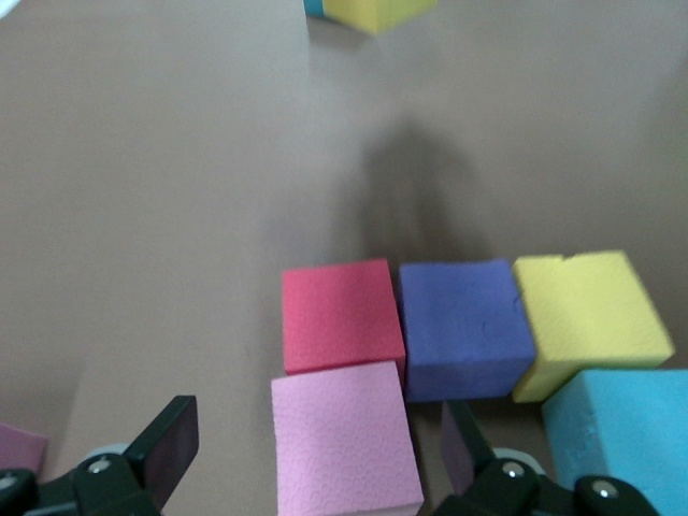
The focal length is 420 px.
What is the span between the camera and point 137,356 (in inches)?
10.91

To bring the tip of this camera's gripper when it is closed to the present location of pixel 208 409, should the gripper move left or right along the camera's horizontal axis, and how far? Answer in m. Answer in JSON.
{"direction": "left", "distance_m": 0.074}

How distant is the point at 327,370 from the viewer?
0.205 meters

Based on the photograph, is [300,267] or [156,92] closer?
[300,267]

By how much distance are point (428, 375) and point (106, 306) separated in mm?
236

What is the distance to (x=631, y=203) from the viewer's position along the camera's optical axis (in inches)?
12.52

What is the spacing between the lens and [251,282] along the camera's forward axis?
1.000ft

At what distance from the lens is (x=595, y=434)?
17.8 cm

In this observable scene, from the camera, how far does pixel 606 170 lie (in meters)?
0.340

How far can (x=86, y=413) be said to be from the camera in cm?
25.7

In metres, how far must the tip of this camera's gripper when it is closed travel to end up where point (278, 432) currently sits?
0.032

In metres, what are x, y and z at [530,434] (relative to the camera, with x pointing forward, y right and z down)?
(0.230, 0.102, 0.096)

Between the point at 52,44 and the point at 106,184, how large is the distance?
334 mm

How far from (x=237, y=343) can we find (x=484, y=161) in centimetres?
25.1

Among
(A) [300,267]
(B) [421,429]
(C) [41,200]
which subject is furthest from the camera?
(C) [41,200]

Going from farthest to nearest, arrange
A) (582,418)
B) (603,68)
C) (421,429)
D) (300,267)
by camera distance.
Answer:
(603,68), (300,267), (421,429), (582,418)

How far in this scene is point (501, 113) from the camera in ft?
1.295

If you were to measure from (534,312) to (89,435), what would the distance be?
0.264m

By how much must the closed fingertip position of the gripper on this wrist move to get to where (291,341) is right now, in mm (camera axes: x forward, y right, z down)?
(46, -18, -23)

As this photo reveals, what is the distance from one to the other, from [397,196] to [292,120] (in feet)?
0.481

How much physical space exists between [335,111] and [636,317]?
0.320 m

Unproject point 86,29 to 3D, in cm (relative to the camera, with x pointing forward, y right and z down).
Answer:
(57.6, -36.4, -32.6)

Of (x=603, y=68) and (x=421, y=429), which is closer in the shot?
(x=421, y=429)

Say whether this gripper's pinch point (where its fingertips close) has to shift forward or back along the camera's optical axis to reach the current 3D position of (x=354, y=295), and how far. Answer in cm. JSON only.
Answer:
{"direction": "forward", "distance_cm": 5.9}

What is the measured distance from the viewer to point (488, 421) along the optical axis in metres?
0.236

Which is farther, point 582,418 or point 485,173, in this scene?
point 485,173

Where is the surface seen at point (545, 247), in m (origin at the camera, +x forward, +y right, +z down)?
(0.301, 0.144, -0.011)
